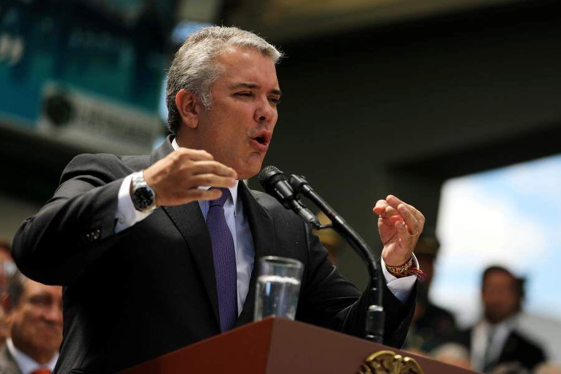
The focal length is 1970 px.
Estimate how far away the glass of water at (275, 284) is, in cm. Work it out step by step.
Edges: (271, 255), (261, 320)
Real span across the line of sight ≈ 13.3 cm
Span in the image = √((271 - 261)² + (320 - 255)²) = 66 px
Depth = focal length · real span / span in the image = 1970 · 13.3 / 66 = 397.0 cm
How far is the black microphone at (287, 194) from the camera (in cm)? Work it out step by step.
Edges: (268, 165), (314, 227)
Real span across the line of sight ≈ 18.1 cm
Span in the image = √((314 - 268)² + (227 - 165)²) = 77 px
Depth = focal length · real span / span in the image = 1970 · 18.1 / 77 = 463.1 cm
